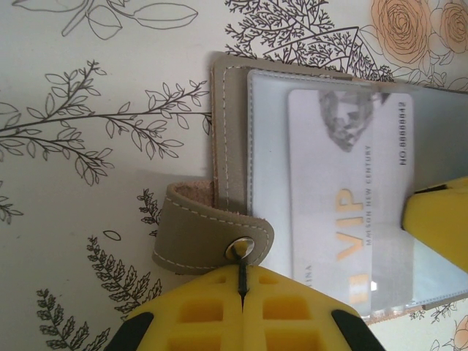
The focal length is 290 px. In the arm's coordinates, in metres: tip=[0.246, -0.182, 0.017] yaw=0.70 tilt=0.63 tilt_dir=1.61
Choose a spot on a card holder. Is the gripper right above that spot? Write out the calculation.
Card holder: pixel (234, 124)
Where the gripper would land: (235, 275)
Gap right in the image ≈ -0.001 m
Gap up in the image ≈ 0.052 m
Image right, in the arm's axes = (cos(yaw), sin(yaw)) = (cos(0.70), sin(0.70)) = (0.765, 0.644)
Image up, in the arm's axes = (-sin(yaw), cos(yaw)) = (-0.644, 0.765)
Move = gap right × image right + gap up × image up = -0.001 × (0.765, 0.644) + 0.052 × (-0.644, 0.765) = (-0.034, 0.039) m
Goal = tip + move = (0.246, -0.182) + (-0.034, 0.039) = (0.212, -0.143) m
Length of the move = √((-0.034)² + 0.039²) = 0.052 m
Lined up (within 0.02 m)? 0.052 ≥ 0.02, so no
